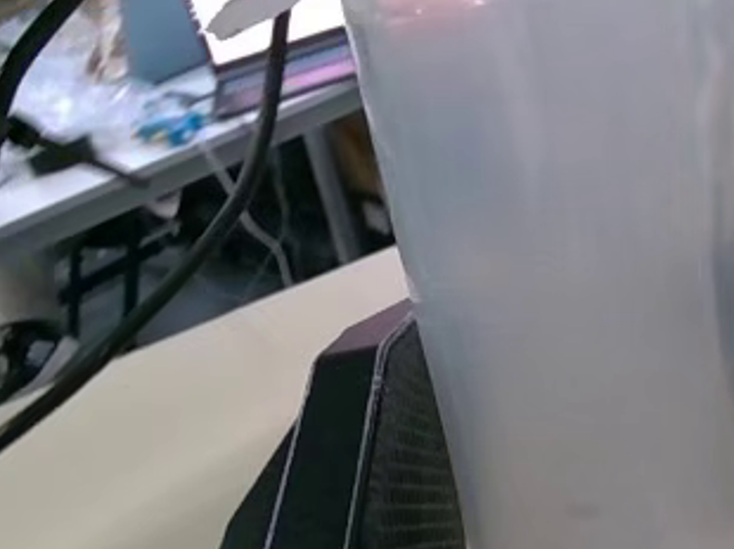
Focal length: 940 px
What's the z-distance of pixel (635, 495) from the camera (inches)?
about 3.4 in
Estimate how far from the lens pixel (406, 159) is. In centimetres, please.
about 8.2 cm
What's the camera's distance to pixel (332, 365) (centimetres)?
about 8.4 cm
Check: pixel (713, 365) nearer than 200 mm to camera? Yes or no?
yes
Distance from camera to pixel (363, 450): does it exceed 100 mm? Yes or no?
no
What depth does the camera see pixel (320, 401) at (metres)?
about 0.079 m
